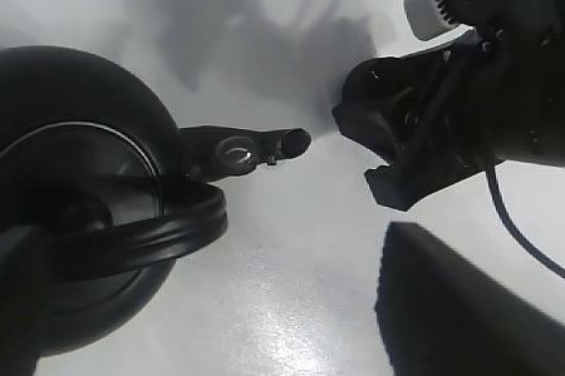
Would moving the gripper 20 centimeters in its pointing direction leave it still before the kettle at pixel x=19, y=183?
no

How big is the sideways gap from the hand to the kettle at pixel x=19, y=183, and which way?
left: 6.9 centimeters

